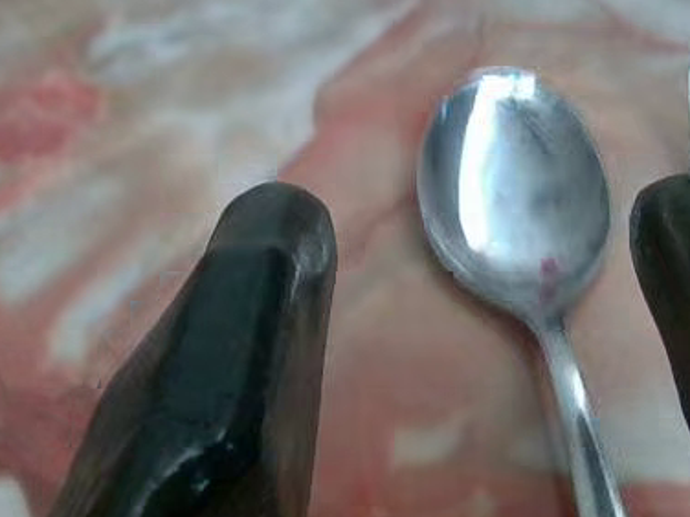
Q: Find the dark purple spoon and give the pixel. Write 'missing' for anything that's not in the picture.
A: missing
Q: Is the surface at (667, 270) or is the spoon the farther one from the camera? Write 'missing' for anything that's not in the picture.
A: spoon
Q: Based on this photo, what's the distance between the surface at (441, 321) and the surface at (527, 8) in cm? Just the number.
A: 12.9
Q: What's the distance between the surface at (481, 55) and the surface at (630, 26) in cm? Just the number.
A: 4.7
